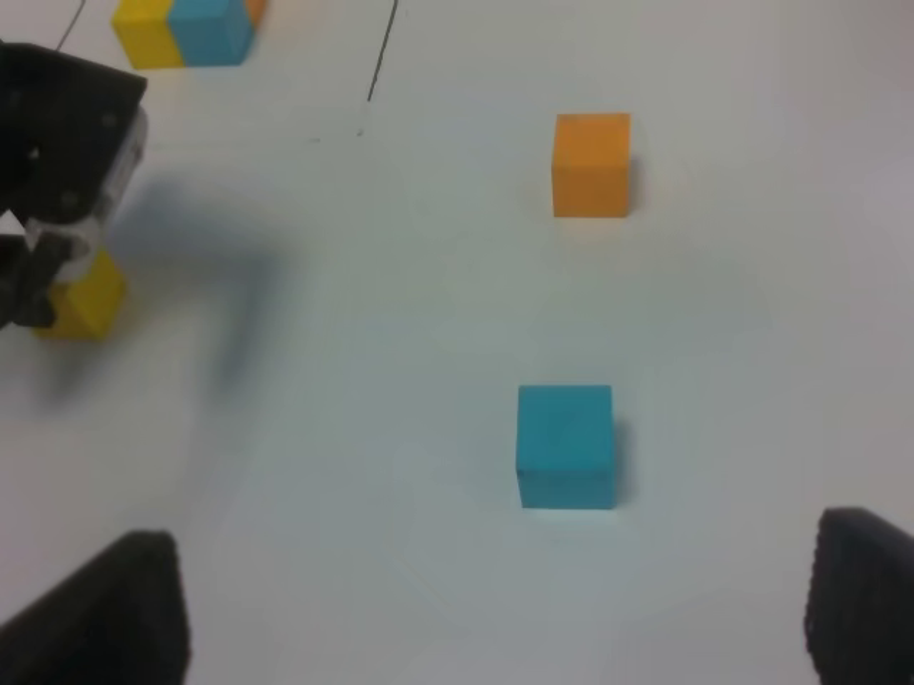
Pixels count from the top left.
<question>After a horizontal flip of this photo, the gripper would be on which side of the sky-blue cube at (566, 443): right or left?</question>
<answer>right</answer>
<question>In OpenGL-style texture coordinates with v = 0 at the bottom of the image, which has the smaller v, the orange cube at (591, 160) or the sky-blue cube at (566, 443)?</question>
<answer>the sky-blue cube</answer>
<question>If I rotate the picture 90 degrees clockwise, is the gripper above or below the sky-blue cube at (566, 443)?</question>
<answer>above</answer>
